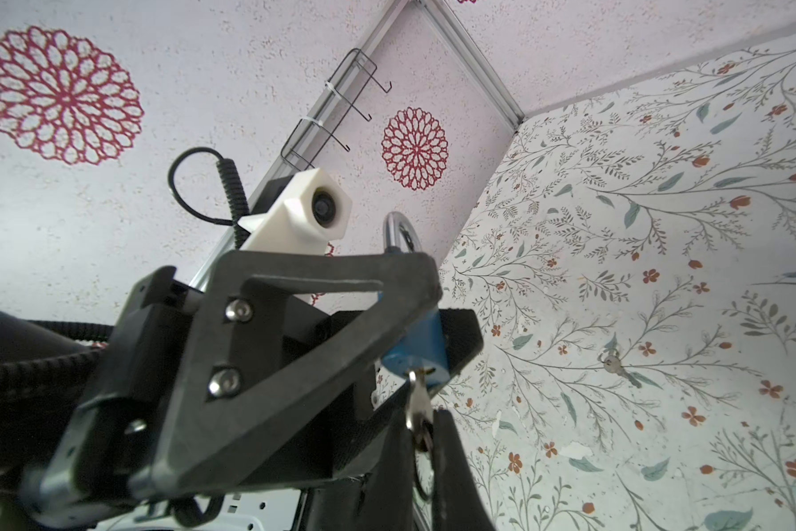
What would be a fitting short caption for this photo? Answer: Gripper holding a blue padlock
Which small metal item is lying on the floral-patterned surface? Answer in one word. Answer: Key
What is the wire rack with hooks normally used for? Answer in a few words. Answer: Hanging things up
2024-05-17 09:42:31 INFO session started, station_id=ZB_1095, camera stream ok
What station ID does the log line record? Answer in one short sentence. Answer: The station ID is ZB_1095.
